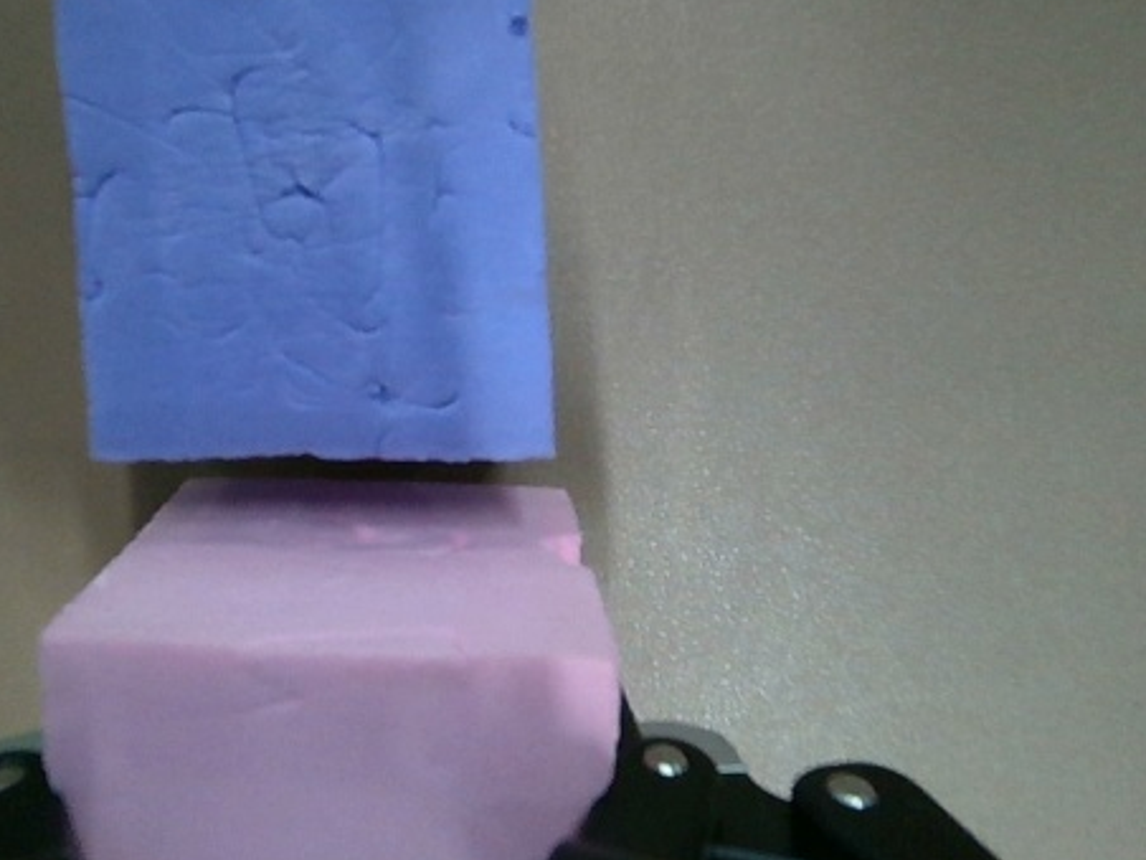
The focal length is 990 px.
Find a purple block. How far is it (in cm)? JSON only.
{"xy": [305, 153], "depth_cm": 12.1}
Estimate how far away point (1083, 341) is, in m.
0.179
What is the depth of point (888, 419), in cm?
18.0
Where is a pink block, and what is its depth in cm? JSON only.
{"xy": [328, 693], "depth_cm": 10.3}
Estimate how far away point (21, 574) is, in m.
0.184
